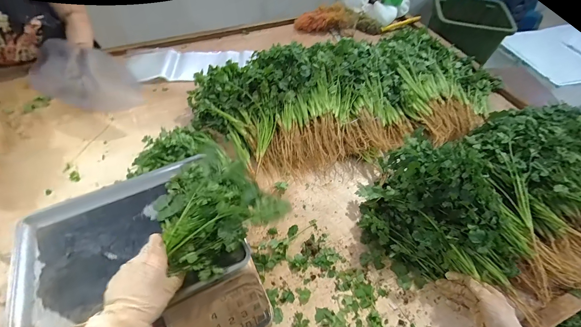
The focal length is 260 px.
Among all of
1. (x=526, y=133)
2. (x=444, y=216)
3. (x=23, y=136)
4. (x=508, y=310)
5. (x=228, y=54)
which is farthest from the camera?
(x=228, y=54)

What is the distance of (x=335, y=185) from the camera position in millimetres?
655

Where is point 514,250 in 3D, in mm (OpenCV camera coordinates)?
(423, 164, 496)

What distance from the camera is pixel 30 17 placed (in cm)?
80.8

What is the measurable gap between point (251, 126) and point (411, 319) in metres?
0.559

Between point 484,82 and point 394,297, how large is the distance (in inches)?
31.41

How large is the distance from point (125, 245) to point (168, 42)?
34.57 inches

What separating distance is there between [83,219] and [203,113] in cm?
38.0

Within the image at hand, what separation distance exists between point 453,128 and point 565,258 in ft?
1.197

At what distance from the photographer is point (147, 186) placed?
1.678ft

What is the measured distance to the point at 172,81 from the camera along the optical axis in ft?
2.952

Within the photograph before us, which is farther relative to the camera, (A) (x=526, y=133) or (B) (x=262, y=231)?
(A) (x=526, y=133)

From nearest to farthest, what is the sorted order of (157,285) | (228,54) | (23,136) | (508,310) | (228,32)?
(157,285) → (508,310) → (23,136) → (228,54) → (228,32)

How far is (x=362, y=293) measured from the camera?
0.506 m

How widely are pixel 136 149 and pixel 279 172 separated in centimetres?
40.1

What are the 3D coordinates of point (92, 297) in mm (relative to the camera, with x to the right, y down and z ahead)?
(-298, 201, 395)

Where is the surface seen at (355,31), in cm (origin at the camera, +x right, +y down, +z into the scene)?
(27.6, -56.4, 112.3)

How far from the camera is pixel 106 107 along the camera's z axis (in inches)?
30.92

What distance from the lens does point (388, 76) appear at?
2.584 ft

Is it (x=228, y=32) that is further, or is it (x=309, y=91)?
(x=228, y=32)

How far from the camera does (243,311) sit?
0.432 m

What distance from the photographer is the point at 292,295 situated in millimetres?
500

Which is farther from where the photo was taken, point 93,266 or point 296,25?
point 296,25
